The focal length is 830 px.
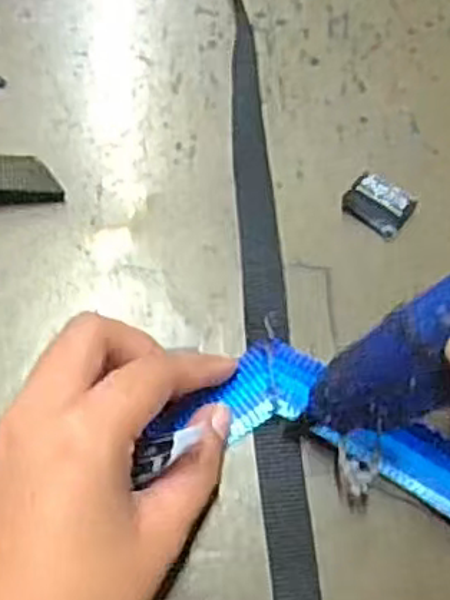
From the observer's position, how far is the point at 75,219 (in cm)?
32.3

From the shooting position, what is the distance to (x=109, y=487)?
0.232 metres

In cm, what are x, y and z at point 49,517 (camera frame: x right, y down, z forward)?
(-4.9, 6.1, 22.4)

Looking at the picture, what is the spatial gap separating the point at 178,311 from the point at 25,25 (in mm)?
138

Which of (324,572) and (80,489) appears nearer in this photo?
(80,489)

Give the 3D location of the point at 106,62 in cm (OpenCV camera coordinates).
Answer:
(-4.8, -9.5, 35.1)

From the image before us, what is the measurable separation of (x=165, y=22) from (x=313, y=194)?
0.097m

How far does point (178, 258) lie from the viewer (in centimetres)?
32.1

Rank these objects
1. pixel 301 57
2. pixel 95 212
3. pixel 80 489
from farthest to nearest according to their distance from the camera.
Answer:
1. pixel 301 57
2. pixel 95 212
3. pixel 80 489

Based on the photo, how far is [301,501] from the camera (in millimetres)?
289

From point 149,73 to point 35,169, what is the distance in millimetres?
65

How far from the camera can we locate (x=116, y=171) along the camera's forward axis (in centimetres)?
33.2

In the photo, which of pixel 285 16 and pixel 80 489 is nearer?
pixel 80 489

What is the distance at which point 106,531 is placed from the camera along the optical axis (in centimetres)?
23.1

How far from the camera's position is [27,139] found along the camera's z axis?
0.330 meters

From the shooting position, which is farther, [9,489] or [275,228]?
[275,228]

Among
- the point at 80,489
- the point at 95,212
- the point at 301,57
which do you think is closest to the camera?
the point at 80,489

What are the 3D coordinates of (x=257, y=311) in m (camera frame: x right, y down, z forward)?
(0.012, 0.005, 0.314)

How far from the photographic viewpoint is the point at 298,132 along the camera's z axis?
1.132ft

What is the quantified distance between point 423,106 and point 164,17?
112 millimetres

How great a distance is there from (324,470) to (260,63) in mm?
168

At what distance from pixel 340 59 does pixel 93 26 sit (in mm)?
101

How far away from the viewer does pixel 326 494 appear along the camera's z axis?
29.1 centimetres
